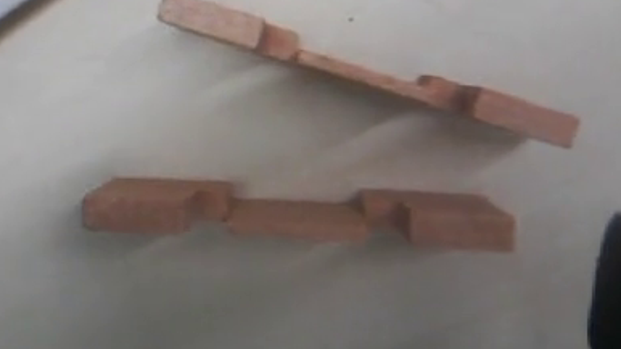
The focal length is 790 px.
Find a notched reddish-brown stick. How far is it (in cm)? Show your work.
Location: (238, 29)
Endpoints: (160, 4), (574, 134)
Span in pixels = √((574 − 160)² + (134 − 4)²) = 434 px
Physical span ≈ 7.3 cm
Distance = focal length × physical span / span in pixels = 790 × 7.3 / 434 = 13.3 cm
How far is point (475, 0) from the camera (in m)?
0.157
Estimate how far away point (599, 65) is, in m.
0.157
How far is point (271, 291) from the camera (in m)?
0.158
